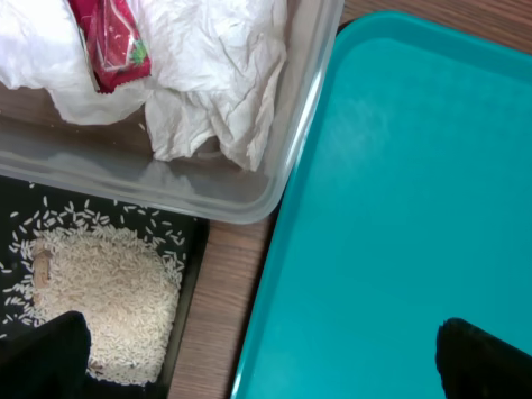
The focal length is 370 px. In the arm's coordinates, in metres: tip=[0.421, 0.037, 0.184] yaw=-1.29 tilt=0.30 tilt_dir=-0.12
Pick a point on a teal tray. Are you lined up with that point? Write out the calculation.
Teal tray: pixel (451, 215)
Spot straight below the gripper: (233, 204)
Gap right in the picture ≈ 0.178 m
Gap up in the picture ≈ -0.011 m
Picture right, in the arm's axes = (cos(yaw), sin(yaw)) = (cos(-1.29), sin(-1.29)) = (0.277, -0.961)
Picture up, in the arm's axes = (-sin(yaw), cos(yaw)) = (0.961, 0.277)
Move = gap right * picture right + gap up * picture up = 0.178 * (0.277, -0.961) + (-0.011) * (0.961, 0.277) = (0.039, -0.174) m
New position = tip + move = (0.421, 0.037) + (0.039, -0.174) = (0.460, -0.137) m
Length of the move = sqrt(0.039^2 + (-0.174)^2) = 0.178 m
Lined up (within 0.02 m)? 0.178 >= 0.02, so no
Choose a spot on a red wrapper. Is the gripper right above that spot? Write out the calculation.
Red wrapper: pixel (120, 62)
Spot straight below the gripper: (233, 204)
Gap right in the picture ≈ -0.070 m
Gap up in the picture ≈ 0.094 m
Picture right, in the arm's axes = (cos(yaw), sin(yaw)) = (cos(-1.29), sin(-1.29)) = (0.277, -0.961)
Picture up, in the arm's axes = (-sin(yaw), cos(yaw)) = (0.961, 0.277)
Move = gap right * picture right + gap up * picture up = -0.070 * (0.277, -0.961) + 0.094 * (0.961, 0.277) = (0.071, 0.093) m
New position = tip + move = (0.421, 0.037) + (0.071, 0.093) = (0.492, 0.130) m
Length of the move = sqrt(0.071^2 + 0.093^2) = 0.117 m
Lined up (within 0.02 m)? 0.117 >= 0.02, so no
